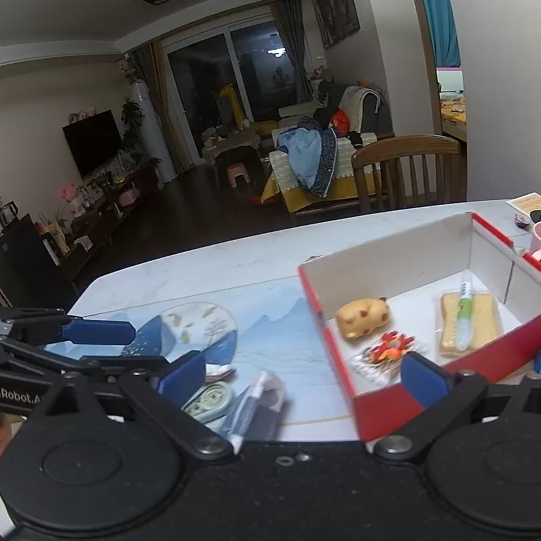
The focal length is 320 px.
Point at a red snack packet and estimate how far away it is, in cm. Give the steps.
Pixel: (389, 351)
Opposite edges: (365, 377), (404, 334)
Apparent size = sqrt((404 - 365)**2 + (377 - 334)**2) = 58 px
Real size ~ 6.9 cm
Distance = focal length * real size / apparent size = 320 * 6.9 / 58 = 38.1 cm
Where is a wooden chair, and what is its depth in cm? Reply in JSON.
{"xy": [413, 147], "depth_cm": 106.1}
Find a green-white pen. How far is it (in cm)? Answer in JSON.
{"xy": [465, 313], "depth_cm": 35.4}
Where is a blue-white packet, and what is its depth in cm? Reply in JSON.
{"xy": [251, 408], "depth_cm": 29.6}
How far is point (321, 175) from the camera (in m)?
1.839
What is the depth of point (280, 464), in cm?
5.2
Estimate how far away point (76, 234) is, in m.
2.465
